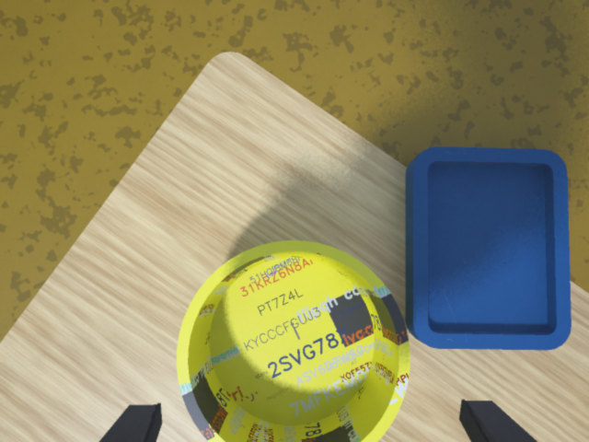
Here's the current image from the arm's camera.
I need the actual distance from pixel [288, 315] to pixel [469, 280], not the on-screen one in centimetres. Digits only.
8.9
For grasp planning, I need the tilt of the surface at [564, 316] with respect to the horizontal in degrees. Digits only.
0
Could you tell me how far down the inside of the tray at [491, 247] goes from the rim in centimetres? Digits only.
0.8
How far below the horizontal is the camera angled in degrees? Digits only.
85
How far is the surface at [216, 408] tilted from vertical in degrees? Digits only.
3
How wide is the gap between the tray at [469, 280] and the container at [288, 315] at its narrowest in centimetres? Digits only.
1.2
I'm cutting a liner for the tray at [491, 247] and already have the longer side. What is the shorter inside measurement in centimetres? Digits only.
6.0
